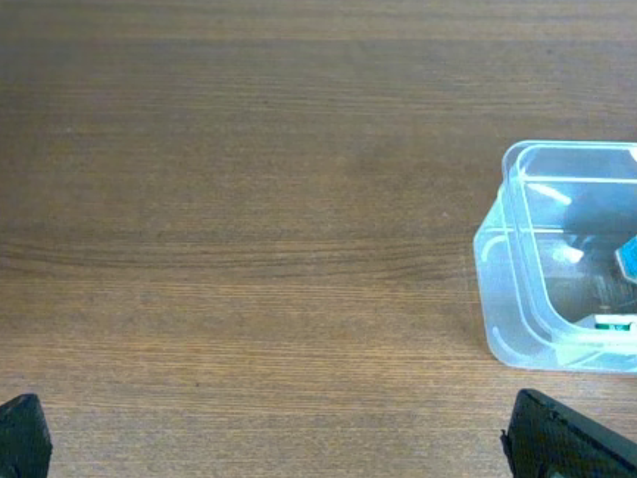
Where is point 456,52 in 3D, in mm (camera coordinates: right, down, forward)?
(141, -192, 505)

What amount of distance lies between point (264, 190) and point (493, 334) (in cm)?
21.1

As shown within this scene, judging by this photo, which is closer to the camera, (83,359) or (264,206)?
(83,359)

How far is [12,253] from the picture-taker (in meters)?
0.364

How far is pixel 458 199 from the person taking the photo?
414mm

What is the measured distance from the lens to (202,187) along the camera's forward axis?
15.98 inches

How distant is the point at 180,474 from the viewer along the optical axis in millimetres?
297

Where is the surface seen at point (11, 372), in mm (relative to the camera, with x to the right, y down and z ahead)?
(-218, 95, 319)

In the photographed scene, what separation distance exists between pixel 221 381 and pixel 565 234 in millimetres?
293

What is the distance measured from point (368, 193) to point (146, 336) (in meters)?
0.213

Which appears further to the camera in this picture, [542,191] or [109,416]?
[542,191]

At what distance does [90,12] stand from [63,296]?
341 millimetres

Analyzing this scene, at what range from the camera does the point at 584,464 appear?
0.075 m

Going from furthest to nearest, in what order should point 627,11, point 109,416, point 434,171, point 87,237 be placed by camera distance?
point 627,11 → point 434,171 → point 87,237 → point 109,416

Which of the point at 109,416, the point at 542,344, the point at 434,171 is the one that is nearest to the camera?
the point at 542,344

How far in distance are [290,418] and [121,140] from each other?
0.942 feet

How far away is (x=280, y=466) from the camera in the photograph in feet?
0.996

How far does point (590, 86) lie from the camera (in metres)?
0.490

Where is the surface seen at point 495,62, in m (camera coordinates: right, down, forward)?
(0.178, -0.179, 0.500)

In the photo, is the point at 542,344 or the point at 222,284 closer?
the point at 542,344

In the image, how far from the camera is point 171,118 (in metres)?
0.443

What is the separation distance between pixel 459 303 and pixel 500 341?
4.5 centimetres

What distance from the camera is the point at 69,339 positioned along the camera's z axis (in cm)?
33.4
